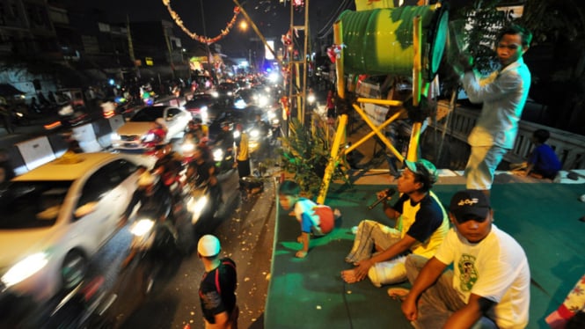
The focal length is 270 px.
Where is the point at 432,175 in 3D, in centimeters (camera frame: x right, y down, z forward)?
(139, 11, 266)

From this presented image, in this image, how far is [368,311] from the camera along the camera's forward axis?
282cm

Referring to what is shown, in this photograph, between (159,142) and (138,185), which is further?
(159,142)

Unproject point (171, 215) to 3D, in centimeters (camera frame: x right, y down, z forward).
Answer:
(-256, 109, 570)

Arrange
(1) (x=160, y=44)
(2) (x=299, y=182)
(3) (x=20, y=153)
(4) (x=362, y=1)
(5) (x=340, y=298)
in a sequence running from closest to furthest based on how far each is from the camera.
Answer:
(5) (x=340, y=298), (4) (x=362, y=1), (2) (x=299, y=182), (3) (x=20, y=153), (1) (x=160, y=44)

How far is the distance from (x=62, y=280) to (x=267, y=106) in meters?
17.0

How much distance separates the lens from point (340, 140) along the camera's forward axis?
14.3 feet

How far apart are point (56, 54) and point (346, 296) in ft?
105

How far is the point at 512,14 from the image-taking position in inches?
270

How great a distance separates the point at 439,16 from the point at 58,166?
6311mm

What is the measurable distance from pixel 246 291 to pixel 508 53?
184 inches

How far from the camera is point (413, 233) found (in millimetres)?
2770

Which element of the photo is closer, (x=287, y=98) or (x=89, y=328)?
(x=89, y=328)

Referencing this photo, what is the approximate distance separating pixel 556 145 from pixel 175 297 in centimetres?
876

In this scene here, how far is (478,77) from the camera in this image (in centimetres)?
328

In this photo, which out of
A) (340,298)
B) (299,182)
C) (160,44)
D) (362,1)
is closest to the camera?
(340,298)

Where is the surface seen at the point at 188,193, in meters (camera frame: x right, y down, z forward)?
(-2.54, 0.70, 6.57)

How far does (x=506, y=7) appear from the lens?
6680mm

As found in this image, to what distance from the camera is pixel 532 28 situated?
20.5 feet

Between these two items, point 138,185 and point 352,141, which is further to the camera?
point 352,141

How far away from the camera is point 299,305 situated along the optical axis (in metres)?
2.94

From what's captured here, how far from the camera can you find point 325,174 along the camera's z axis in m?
4.54

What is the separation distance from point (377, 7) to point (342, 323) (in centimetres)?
412
